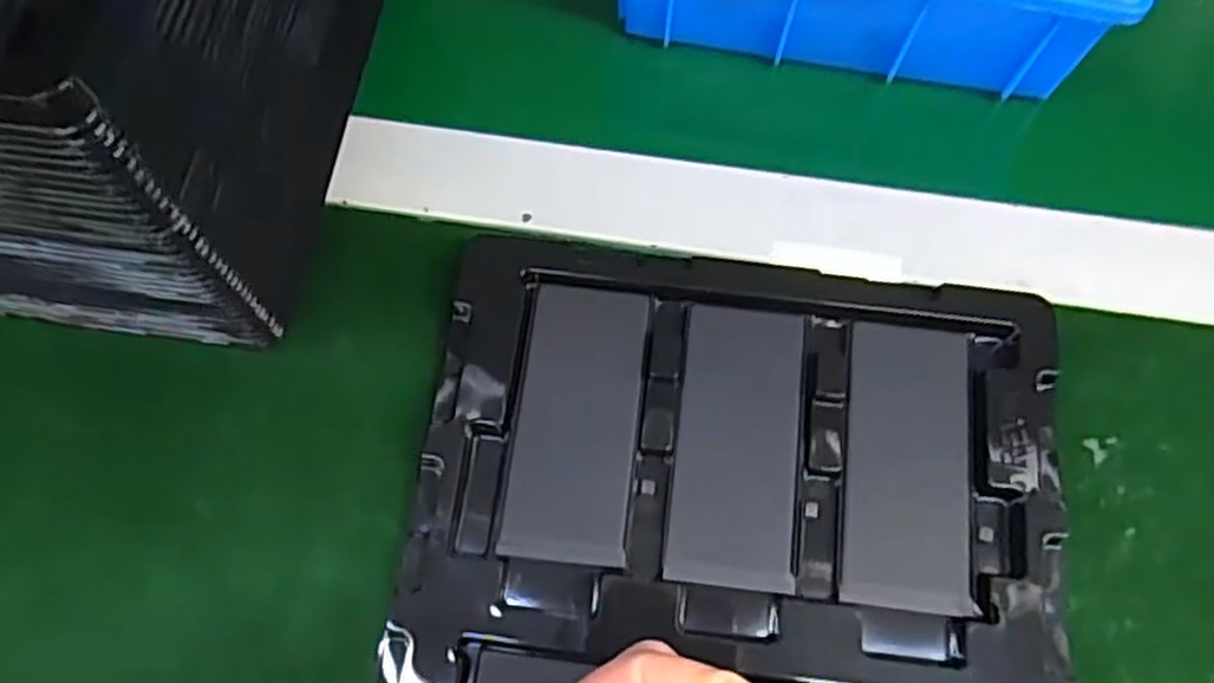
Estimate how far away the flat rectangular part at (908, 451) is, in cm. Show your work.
Opposite edges: (922, 329), (908, 610)
Actual size ~ 9.8 cm
Size in pixels = sqrt((922 - 908)**2 + (610 - 329)**2) = 281 px
Focal length ~ 870 px
Depth = focal length * actual size / size in pixels = 870 * 9.8 / 281 = 30.3 cm
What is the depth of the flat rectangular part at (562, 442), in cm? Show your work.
Opposite edges: (588, 288), (559, 562)
Actual size ~ 9.8 cm
Size in pixels = sqrt((588 - 559)**2 + (562 - 288)**2) = 276 px
Depth = focal length * actual size / size in pixels = 870 * 9.8 / 276 = 30.9 cm
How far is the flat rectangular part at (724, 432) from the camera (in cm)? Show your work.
Opposite edges: (757, 310), (730, 588)
Actual size ~ 9.8 cm
Size in pixels = sqrt((757 - 730)**2 + (588 - 310)**2) = 279 px
Depth = focal length * actual size / size in pixels = 870 * 9.8 / 279 = 30.6 cm
